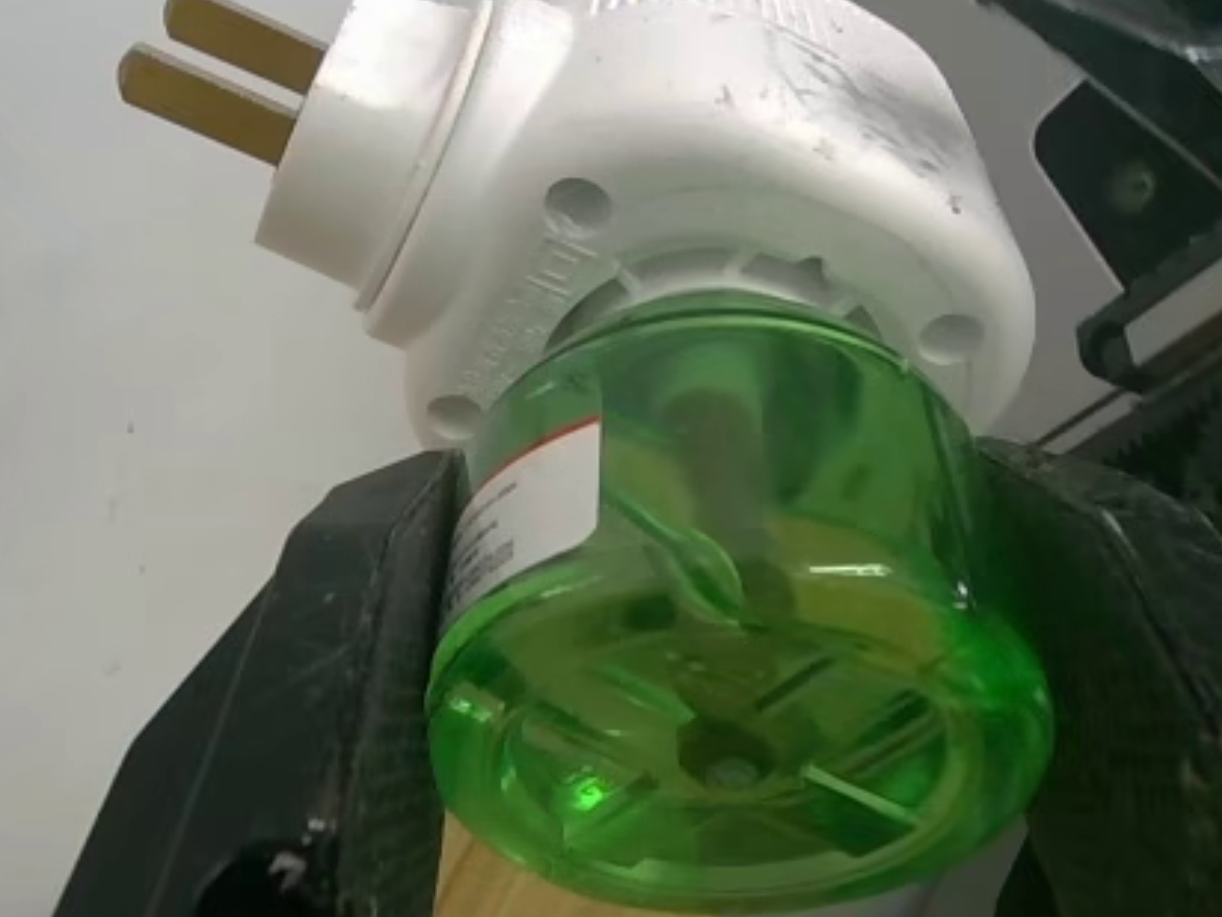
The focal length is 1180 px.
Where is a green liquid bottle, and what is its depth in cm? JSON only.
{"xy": [728, 684], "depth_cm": 7.3}
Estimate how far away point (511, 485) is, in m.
0.08
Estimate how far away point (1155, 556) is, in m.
0.07
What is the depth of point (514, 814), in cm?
8.1
